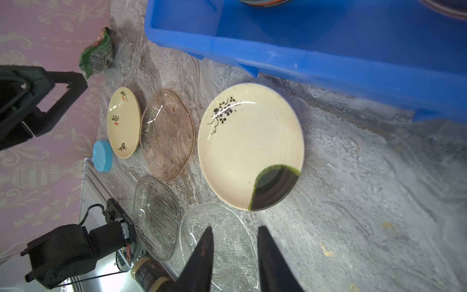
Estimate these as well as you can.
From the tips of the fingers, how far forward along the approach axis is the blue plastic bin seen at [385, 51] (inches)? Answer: Roughly 3.9 in
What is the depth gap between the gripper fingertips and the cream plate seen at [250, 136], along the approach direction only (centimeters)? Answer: Roughly 13.8 cm
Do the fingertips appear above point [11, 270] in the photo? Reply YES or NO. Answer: YES
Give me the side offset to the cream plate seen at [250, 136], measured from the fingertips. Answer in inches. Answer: Right by 0.9 in
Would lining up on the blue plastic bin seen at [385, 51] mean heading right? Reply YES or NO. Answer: YES
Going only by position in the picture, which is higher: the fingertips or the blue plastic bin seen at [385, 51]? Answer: The blue plastic bin seen at [385, 51]
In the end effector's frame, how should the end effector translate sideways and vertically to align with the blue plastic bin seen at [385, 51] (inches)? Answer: Right by 5.3 in, up by 3.5 in
